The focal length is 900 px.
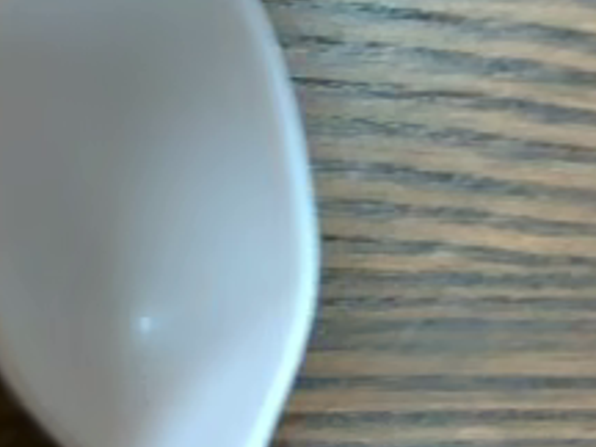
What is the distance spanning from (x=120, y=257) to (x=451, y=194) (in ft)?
0.12

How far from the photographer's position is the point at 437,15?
0.298 feet

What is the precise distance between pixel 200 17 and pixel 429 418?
4.9 centimetres

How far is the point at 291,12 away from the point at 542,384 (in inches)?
1.91

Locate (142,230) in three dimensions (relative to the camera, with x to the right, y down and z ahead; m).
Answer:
(-0.014, 0.001, 0.081)

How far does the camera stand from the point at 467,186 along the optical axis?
0.310ft

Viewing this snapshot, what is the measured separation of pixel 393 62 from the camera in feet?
0.30

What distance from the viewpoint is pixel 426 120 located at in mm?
92

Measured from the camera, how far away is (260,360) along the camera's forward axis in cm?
8.4

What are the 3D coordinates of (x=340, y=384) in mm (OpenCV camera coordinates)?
(4, 17, 96)

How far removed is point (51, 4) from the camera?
79 mm

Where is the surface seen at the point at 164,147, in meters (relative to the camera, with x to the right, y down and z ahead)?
(-0.012, -0.007, 0.080)

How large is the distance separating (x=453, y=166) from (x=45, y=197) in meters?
0.04

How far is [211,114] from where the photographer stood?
0.08 m

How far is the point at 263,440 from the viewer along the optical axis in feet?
0.28

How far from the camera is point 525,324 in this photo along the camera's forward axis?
99 mm
